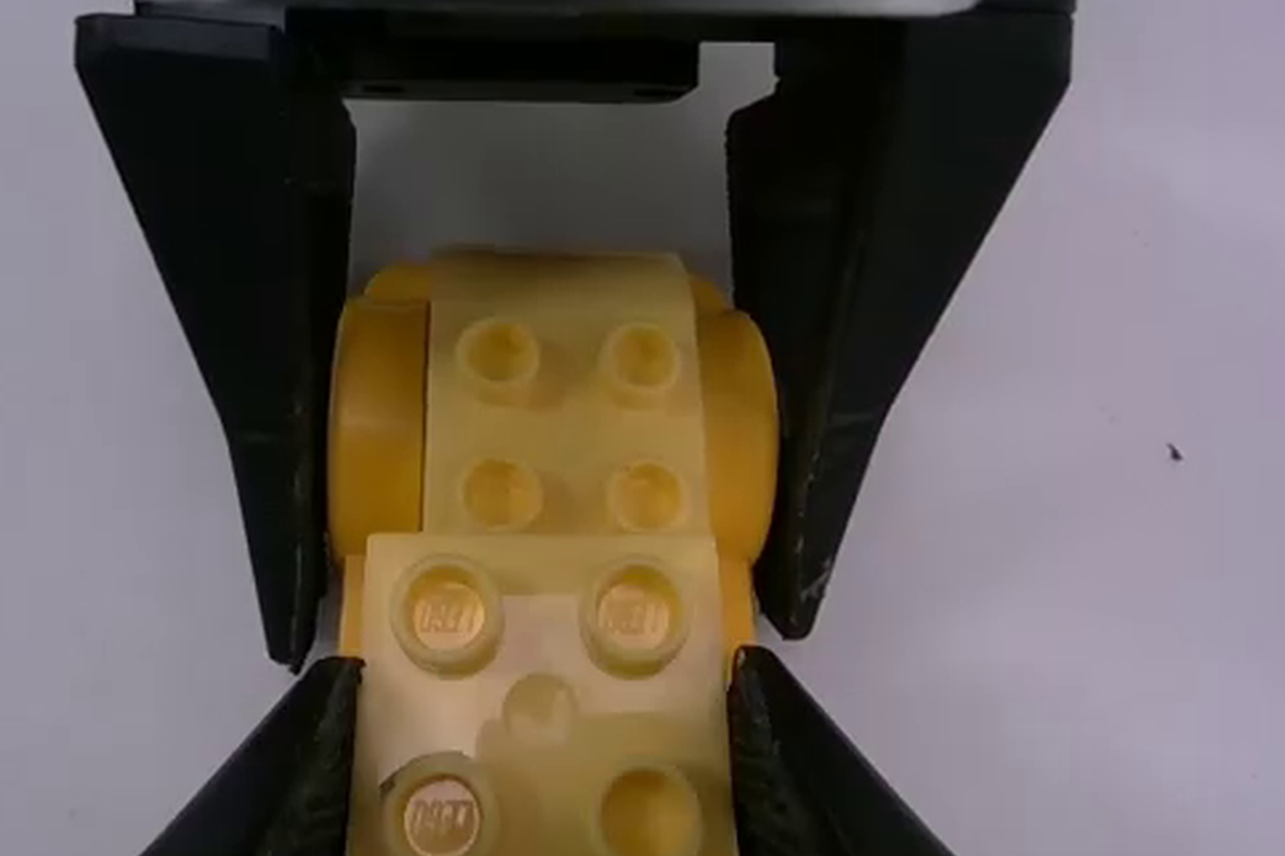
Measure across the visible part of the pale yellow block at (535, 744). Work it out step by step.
True size ≈ 3.2 cm
Edge pixels: (357, 744), (727, 744)
Apparent size = 727 - 357 = 370 px
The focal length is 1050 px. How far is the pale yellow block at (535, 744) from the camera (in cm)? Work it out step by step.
Depth = focal length × true size / apparent size = 1050 × 3.2 / 370 = 9.1 cm
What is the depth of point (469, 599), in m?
0.10
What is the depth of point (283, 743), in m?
0.07
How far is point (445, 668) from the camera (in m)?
0.09
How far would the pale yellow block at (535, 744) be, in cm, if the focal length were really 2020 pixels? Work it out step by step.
Depth = focal length × true size / apparent size = 2020 × 3.2 / 370 = 17.5 cm
